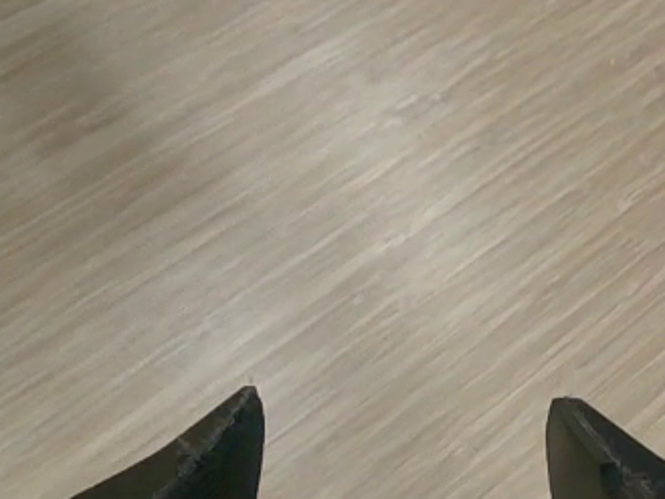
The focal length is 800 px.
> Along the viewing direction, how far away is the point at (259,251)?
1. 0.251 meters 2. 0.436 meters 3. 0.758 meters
1. 0.251 meters
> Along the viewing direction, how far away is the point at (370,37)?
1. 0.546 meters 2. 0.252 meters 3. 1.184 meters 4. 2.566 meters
2. 0.252 meters
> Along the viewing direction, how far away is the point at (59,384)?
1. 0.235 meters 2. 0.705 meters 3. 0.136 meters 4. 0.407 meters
1. 0.235 meters
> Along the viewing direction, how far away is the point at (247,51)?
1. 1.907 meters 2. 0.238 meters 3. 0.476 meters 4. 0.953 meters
2. 0.238 meters
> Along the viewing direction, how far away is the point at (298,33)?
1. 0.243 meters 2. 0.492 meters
1. 0.243 meters
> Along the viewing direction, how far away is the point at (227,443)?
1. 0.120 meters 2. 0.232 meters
1. 0.120 meters
